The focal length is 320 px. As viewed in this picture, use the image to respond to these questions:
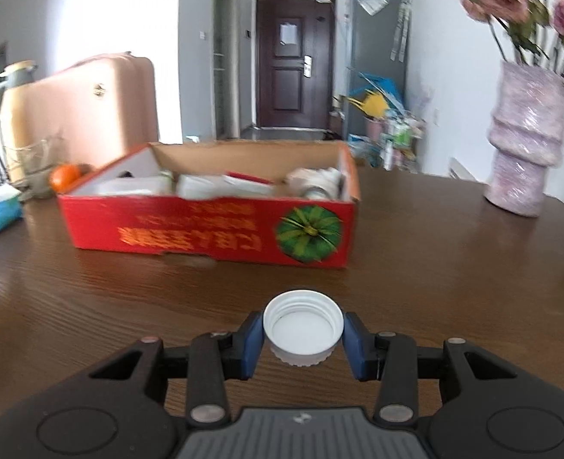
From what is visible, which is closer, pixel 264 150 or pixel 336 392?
pixel 336 392

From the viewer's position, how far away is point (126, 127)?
519 mm

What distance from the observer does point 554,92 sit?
0.994 feet

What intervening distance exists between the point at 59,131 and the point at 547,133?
2.827 feet

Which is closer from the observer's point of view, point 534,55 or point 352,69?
point 534,55

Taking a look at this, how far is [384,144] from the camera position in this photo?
2.067 m

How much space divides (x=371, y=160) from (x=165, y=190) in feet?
7.256

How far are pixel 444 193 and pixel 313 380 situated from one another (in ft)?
1.340

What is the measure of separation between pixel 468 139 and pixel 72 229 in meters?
1.363

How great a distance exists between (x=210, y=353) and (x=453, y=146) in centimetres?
155.6

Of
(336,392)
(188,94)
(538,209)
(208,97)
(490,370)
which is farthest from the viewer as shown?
(208,97)

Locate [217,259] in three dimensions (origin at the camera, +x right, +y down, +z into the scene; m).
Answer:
(-0.064, 0.029, 0.315)

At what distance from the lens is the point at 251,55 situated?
14.040 ft

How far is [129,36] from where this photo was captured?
2.353 meters

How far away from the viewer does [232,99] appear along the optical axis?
3.858 meters

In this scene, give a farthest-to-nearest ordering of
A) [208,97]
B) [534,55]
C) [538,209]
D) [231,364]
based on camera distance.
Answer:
[208,97] > [538,209] > [534,55] > [231,364]

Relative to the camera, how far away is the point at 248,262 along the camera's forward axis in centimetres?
31.0

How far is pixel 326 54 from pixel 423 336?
15.377 feet

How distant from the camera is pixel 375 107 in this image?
2.405 meters

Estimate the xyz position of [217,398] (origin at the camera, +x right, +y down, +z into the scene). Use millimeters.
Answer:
(-14, 36, 61)

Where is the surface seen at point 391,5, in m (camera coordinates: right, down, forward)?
(0.934, -2.027, 2.245)

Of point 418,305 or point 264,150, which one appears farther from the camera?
point 264,150

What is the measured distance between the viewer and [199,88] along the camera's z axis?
3.000 metres
